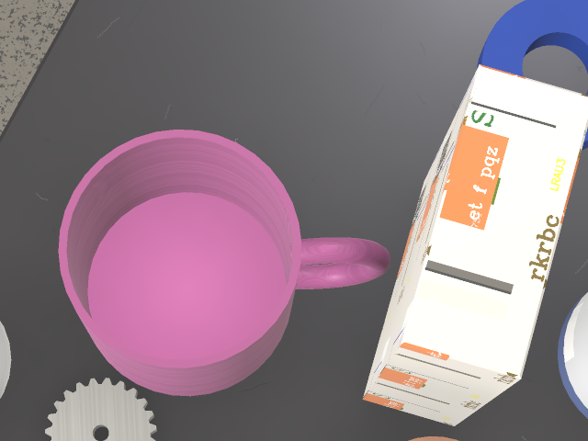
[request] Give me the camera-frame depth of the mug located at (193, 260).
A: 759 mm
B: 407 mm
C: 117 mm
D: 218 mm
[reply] A: 759 mm
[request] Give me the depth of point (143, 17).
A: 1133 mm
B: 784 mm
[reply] B: 784 mm
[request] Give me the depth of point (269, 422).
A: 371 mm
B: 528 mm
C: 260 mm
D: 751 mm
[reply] D: 751 mm
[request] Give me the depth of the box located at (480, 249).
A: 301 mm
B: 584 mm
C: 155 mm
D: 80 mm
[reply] B: 584 mm
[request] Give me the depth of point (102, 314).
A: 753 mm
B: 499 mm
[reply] A: 753 mm
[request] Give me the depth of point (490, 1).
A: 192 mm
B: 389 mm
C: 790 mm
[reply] C: 790 mm
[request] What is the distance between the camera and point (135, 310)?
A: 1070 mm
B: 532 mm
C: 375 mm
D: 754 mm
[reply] D: 754 mm
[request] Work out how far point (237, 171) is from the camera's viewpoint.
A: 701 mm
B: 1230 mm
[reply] A: 701 mm
